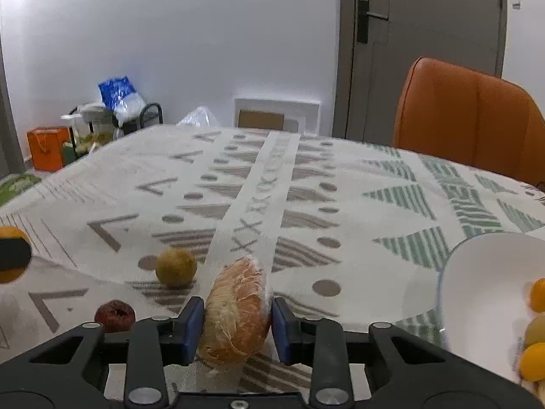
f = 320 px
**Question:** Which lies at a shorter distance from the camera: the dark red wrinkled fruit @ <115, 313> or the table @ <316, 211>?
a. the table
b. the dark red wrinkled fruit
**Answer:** b

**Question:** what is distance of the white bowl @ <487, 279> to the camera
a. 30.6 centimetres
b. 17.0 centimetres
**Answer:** b

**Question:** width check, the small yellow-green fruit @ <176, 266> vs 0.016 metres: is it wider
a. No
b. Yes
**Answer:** b

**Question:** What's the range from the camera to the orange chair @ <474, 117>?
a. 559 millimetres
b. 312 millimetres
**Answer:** a

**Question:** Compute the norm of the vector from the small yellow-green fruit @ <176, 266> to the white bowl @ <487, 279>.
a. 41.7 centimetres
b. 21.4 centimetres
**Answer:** b

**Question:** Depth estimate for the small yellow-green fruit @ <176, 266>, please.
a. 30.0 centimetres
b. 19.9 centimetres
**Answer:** b

